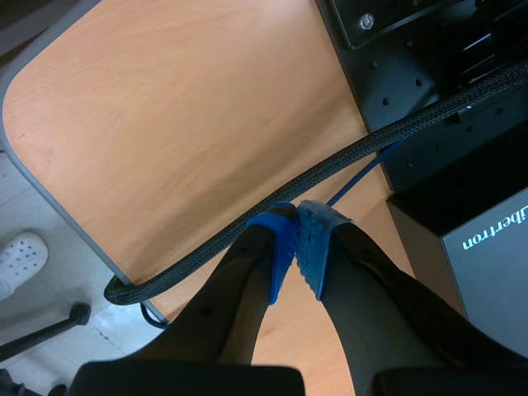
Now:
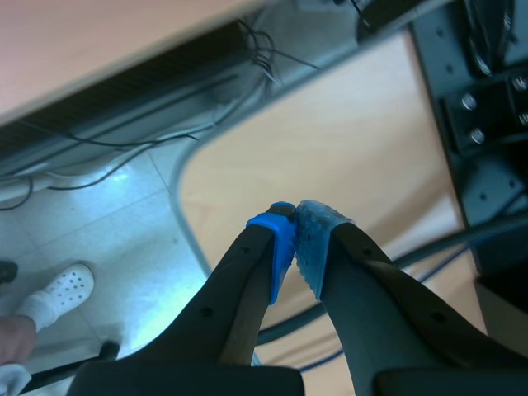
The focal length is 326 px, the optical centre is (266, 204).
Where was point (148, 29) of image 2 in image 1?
out of view
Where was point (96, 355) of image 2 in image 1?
[67, 317]
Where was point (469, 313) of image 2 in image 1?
[387, 239]
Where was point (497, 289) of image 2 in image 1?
[406, 207]
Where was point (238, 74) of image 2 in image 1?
out of view
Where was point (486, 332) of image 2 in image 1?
[405, 254]
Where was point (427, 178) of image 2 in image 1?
[319, 85]
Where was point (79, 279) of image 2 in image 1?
[29, 247]
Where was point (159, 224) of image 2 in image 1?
hidden
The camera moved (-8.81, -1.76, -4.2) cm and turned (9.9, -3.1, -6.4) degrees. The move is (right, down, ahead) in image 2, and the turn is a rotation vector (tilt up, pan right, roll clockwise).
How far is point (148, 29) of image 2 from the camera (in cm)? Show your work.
Same point in image 1: out of view, so can't triangulate
Estimated depth ≈ 25.7 cm
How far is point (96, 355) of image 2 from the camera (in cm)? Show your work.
Same point in image 1: (67, 317)
Lens distortion: small
Without the rotation = (67, 317) rotated by (-9.9, 3.1, 6.4) degrees = (63, 356)
Disparity in x = 63 - 96 = -33 px
Pixels from centre = 63 - 266 = -203 px
Depth = (focal length · move right - pixels from centre · move ahead) / disparity = (326 · (-8.81) - (-203) · (-4.2)) / (-33) = (-2872.06 - 852.6) / (-33) = -3724.66 / (-33) = 112.9 cm
